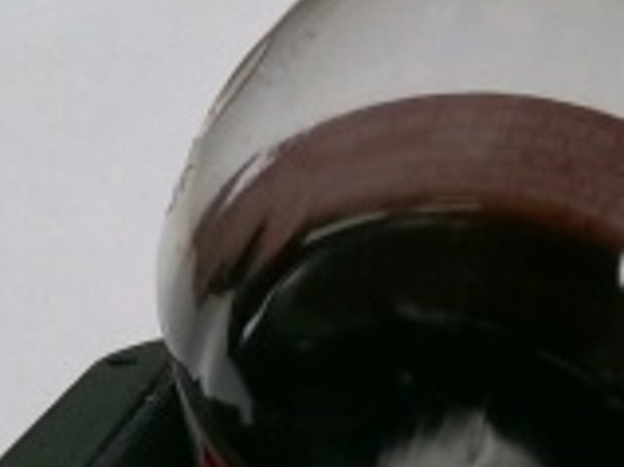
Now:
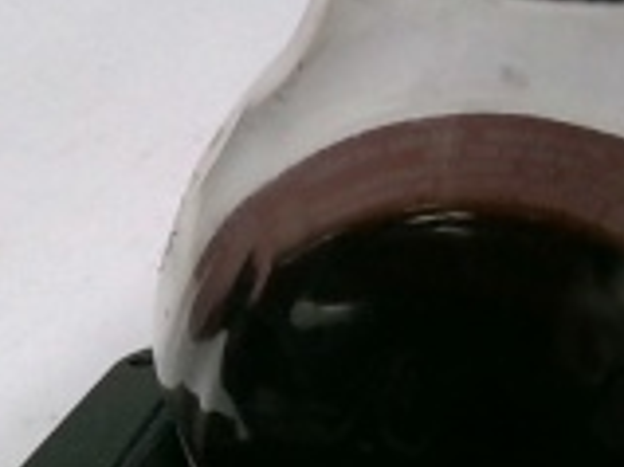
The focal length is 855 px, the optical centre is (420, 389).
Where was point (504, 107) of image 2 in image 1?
moved
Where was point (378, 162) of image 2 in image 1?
moved
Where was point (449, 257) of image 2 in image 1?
moved
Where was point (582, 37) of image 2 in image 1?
moved
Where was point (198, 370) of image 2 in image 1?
on the gripper
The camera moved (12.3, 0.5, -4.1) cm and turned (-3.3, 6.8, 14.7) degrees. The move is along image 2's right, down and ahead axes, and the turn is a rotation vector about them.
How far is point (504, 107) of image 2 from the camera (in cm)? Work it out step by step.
Same point in image 1: it moved, so can't triangulate
Depth ~ 5.9 cm
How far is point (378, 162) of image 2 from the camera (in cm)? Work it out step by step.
Same point in image 1: it moved, so can't triangulate
Depth ~ 6.4 cm
